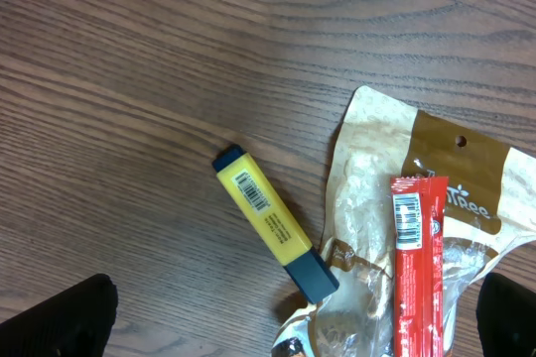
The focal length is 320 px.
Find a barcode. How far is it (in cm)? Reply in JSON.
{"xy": [408, 216], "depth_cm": 18.7}
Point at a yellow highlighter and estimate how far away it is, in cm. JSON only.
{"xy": [240, 175], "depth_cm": 20.6}
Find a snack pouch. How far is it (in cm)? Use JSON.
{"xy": [397, 142], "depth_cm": 20.5}
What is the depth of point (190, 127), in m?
0.21
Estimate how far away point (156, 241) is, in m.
0.23
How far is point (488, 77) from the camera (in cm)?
21.2
